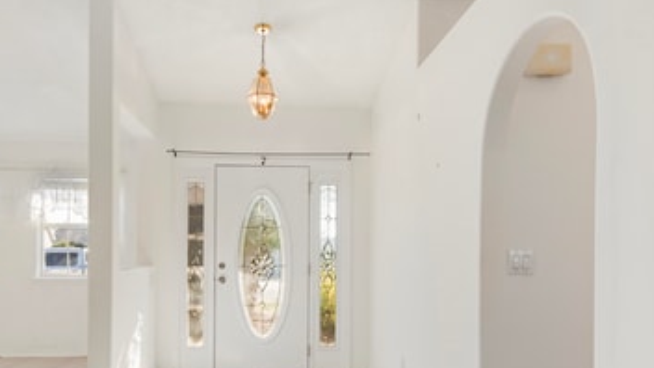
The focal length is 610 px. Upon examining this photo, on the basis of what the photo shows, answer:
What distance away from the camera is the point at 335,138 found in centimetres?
586

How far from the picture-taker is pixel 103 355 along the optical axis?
12.3ft

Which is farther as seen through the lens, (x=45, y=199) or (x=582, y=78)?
(x=45, y=199)

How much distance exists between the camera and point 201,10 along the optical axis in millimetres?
4169

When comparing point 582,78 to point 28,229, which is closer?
point 582,78

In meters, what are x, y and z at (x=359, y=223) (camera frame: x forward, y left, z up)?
(5.80, -0.30, -0.39)

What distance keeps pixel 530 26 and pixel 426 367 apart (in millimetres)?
2118

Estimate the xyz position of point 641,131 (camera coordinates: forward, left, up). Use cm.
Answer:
(164, -80, 13)

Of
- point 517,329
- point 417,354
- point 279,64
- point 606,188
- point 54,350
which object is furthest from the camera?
point 54,350

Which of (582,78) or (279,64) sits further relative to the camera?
(279,64)

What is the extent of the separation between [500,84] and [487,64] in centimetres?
15

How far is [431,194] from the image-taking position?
12.0ft

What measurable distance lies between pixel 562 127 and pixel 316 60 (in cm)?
248

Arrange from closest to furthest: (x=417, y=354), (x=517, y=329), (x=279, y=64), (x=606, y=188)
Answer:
(x=606, y=188), (x=517, y=329), (x=417, y=354), (x=279, y=64)

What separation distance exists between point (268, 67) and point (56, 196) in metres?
3.03

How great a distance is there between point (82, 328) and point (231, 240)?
2.15 metres

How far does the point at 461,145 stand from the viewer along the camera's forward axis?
315 centimetres

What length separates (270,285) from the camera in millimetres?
5699

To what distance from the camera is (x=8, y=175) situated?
6407 mm

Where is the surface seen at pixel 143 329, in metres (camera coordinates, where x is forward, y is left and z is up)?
(4.88, 1.53, -1.21)

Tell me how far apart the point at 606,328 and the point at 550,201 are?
1.18 metres

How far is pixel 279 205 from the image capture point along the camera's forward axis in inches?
227

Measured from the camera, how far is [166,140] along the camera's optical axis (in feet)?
18.5
